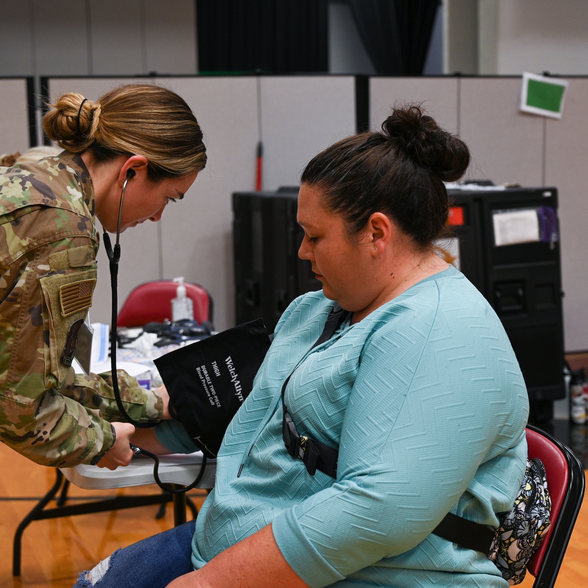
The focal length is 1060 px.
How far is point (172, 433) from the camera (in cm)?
159.1
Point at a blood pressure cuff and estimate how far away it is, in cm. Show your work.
Position in the image: (213, 380)
Edge pixels: (185, 429), (257, 319)
Size in pixels = √((257 - 185)² + (429 - 319)²) = 131 px
Physical size ≈ 19.3 cm
Distance = focal length × physical size / size in pixels = 1060 × 19.3 / 131 = 156.2 cm
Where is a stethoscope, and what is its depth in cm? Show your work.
Position in the image: (114, 342)
Edge pixels: (127, 170), (164, 490)
Size in pixels = √((164 - 127)² + (490 - 170)²) = 322 px
Physical size ≈ 46.1 cm
Distance = focal length × physical size / size in pixels = 1060 × 46.1 / 322 = 151.8 cm
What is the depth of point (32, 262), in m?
1.309
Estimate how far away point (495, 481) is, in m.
1.230
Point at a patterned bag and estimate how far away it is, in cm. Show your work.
Position in the image: (522, 525)
Edge pixels: (506, 580), (541, 462)
Size in pixels = √((541 - 506)² + (580 - 462)²) = 123 px
Physical size ≈ 14.8 cm
Distance = focal length × physical size / size in pixels = 1060 × 14.8 / 123 = 127.5 cm
